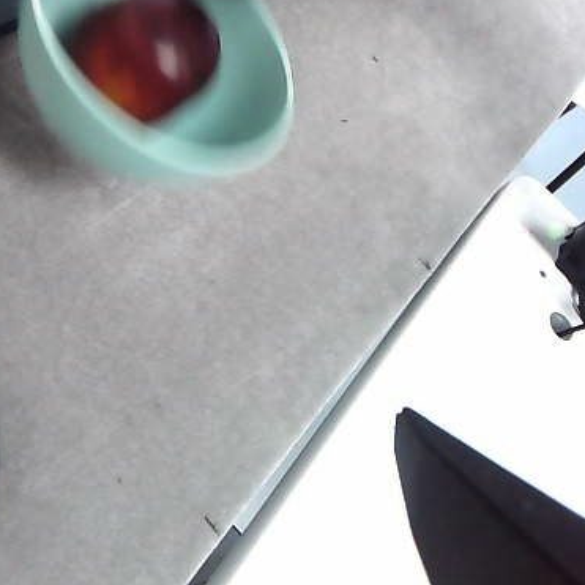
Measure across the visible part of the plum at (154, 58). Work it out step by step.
Physical size ≈ 5.2 cm
Edges: (112, 2), (185, 99)
Size in pixels = √((185 - 112)² + (99 - 2)²) = 121 px
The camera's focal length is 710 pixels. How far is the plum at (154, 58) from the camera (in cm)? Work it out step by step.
Distance from the camera = focal length · physical size / size in pixels = 710 · 5.2 / 121 = 30.5 cm
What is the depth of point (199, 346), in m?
0.351
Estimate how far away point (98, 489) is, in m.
0.301
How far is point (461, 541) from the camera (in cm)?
9.6
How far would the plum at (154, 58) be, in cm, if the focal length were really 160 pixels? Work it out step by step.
Distance from the camera = focal length · physical size / size in pixels = 160 · 5.2 / 121 = 6.9 cm
